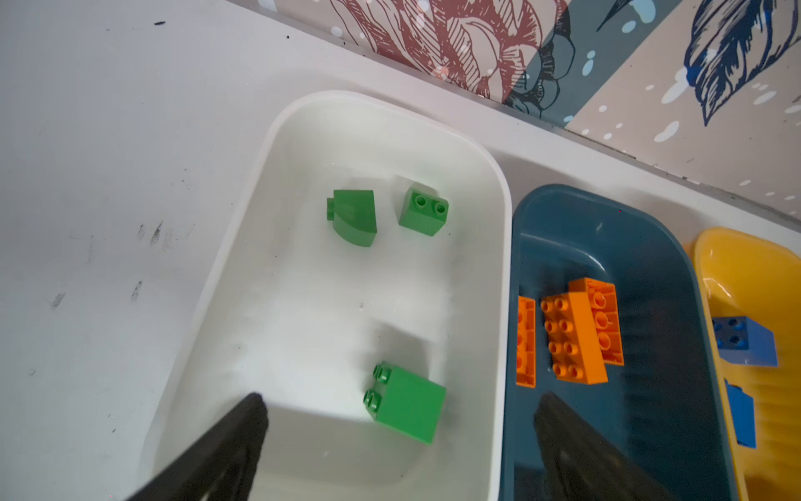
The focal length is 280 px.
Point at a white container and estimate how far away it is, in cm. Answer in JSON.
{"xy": [313, 307], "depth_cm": 20.5}
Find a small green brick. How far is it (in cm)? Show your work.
Pixel: (424, 214)
Endpoints: (403, 205), (446, 221)
Size in pixels = sqrt((446 - 403)^2 + (221 - 205)^2) = 46 px
Physical size: about 3.5 cm
Depth = focal length * physical size / size in pixels = 280 * 3.5 / 46 = 21.3 cm
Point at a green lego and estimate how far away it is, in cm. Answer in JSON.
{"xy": [404, 401], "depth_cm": 17.2}
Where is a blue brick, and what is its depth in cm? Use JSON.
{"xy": [732, 332], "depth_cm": 27.0}
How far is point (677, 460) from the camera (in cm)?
20.1
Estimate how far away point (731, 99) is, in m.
0.30
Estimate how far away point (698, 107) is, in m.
0.31
